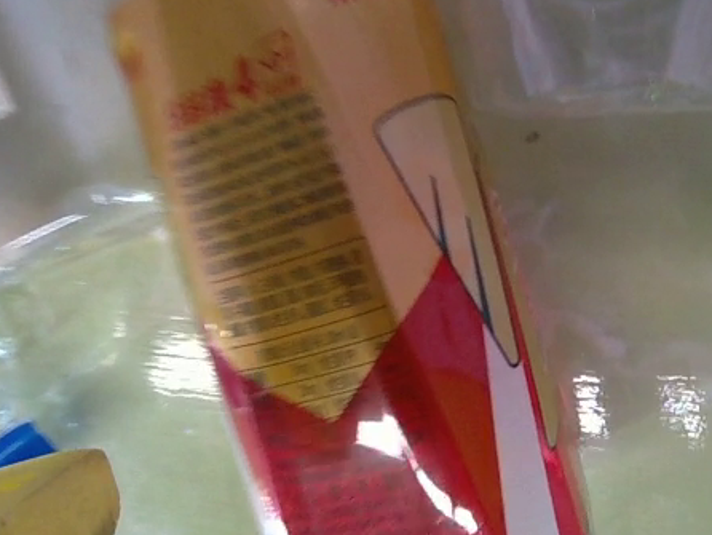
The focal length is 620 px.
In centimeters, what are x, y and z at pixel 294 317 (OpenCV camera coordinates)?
(-1.0, 0.8, 10.6)

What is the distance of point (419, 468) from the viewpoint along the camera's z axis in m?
0.106

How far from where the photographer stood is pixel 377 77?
0.101 metres

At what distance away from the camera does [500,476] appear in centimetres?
10.8

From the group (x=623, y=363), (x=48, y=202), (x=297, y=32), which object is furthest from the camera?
(x=623, y=363)

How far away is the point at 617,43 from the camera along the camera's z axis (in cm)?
14.0

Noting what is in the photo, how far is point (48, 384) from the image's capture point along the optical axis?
210mm

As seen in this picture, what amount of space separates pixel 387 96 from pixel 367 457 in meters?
0.061

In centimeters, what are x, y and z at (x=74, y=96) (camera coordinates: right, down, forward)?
(-5.8, -3.5, 13.1)

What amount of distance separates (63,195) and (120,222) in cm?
5.9

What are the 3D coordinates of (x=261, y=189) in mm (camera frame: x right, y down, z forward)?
(-15, -13, 103)

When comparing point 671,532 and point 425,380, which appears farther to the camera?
point 671,532

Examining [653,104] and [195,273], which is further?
[653,104]

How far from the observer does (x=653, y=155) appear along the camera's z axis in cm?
14.3

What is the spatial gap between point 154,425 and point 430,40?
15.1 centimetres

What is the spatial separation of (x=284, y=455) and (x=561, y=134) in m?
0.098

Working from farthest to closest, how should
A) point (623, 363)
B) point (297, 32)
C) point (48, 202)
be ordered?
point (623, 363)
point (48, 202)
point (297, 32)

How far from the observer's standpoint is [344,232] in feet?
0.335

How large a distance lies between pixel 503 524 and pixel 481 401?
22mm

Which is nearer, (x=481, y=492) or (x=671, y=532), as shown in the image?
(x=481, y=492)

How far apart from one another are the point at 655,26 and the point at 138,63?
113 mm

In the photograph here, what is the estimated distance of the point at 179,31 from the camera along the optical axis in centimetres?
10.2

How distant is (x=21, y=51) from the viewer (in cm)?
12.4
